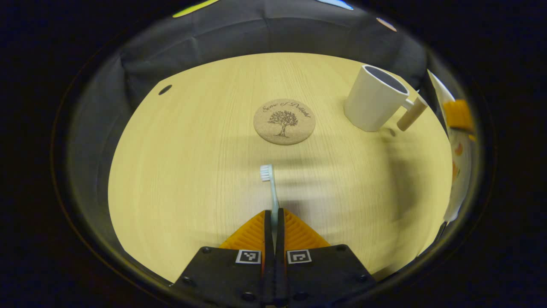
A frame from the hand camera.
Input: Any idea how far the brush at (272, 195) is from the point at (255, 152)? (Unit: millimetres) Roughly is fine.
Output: Somewhere around 64 millimetres.
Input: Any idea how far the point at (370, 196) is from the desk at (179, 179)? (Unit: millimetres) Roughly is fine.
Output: Somewhere around 267 millimetres.
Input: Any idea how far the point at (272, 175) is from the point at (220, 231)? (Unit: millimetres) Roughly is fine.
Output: Somewhere around 102 millimetres.
